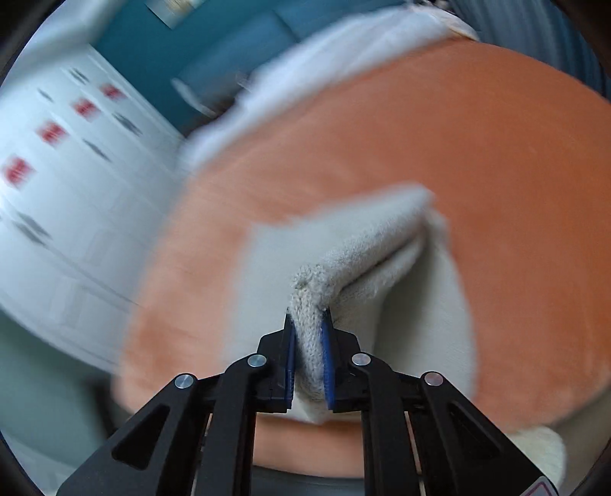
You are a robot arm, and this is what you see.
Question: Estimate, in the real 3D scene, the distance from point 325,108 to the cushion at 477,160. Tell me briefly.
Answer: Roughly 0.601 metres in a straight line.

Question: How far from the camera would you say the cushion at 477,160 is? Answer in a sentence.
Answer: It's about 0.265 metres away.

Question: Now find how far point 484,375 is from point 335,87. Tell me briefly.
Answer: About 1.018 metres.

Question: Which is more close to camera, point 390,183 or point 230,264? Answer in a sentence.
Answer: The closer one is point 390,183.

